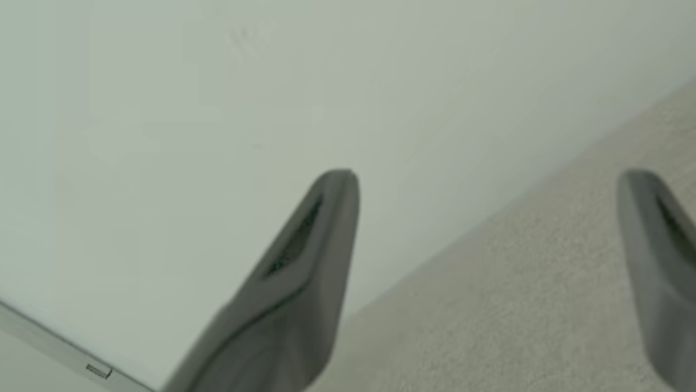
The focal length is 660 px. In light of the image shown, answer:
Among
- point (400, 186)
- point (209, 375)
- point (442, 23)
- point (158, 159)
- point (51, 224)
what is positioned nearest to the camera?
point (209, 375)

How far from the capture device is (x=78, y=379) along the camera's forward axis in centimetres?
112.9

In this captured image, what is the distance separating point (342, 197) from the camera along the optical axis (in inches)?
4.10

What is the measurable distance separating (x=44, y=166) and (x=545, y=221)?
0.708 meters

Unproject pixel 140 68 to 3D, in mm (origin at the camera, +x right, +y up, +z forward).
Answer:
(-226, 143, 769)

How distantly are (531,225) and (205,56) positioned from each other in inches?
17.25

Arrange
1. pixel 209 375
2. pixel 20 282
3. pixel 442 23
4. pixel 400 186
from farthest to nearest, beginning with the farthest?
pixel 20 282 > pixel 400 186 > pixel 442 23 > pixel 209 375

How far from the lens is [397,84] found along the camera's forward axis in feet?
2.224

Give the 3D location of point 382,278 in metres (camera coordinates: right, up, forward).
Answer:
(0.046, -0.105, 0.855)

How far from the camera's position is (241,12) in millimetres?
686

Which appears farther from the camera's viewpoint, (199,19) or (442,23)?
(199,19)

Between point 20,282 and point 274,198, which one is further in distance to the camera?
point 20,282

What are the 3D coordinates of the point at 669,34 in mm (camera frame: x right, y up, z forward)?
(298, 151, 557)

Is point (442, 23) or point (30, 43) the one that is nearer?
point (442, 23)

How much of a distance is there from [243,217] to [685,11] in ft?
1.878

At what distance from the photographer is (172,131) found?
2.656ft

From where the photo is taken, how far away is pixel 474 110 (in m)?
0.668

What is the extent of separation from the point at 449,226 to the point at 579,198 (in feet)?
1.199

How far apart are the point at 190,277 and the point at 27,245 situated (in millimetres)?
245

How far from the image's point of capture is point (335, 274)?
9.6 cm

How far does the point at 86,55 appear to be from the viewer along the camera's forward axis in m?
0.781

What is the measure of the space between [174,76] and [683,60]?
0.541m

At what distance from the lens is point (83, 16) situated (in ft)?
2.464
